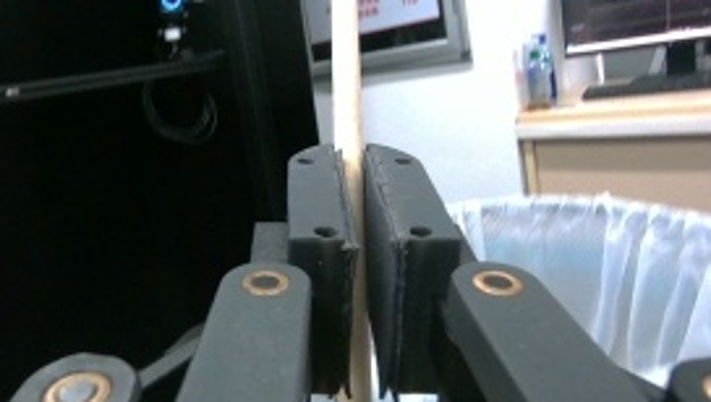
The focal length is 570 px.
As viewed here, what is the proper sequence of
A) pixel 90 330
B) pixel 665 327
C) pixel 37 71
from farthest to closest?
pixel 90 330
pixel 37 71
pixel 665 327

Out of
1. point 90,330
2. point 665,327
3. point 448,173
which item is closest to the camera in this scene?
point 665,327

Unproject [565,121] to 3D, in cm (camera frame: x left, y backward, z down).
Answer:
(-55.3, -155.0, -21.4)

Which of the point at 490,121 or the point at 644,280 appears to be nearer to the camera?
the point at 644,280

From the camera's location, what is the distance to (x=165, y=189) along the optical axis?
1733 millimetres

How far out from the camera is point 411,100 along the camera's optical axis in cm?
181.4

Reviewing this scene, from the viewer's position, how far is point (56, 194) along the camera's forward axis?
57.82 inches

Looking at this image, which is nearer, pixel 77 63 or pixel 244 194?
pixel 77 63

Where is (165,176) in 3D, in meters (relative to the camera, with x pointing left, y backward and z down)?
(0.594, -1.729, -0.078)

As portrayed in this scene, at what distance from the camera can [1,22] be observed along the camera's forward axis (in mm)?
1310

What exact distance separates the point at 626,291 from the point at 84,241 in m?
1.503

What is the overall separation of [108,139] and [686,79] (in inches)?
64.86

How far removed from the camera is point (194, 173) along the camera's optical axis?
71.24 inches

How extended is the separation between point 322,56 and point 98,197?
88.5cm

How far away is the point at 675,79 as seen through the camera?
1685 millimetres

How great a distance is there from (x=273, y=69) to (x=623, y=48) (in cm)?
109.5

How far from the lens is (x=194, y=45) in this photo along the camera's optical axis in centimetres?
173.1

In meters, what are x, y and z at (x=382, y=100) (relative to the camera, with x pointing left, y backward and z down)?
(-0.087, -1.881, -0.335)

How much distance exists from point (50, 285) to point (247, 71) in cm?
86.3

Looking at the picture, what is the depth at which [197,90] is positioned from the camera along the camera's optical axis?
1.787 meters

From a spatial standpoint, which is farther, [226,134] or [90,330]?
[226,134]

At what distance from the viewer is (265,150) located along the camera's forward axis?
1865mm

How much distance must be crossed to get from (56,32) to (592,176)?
1478 millimetres
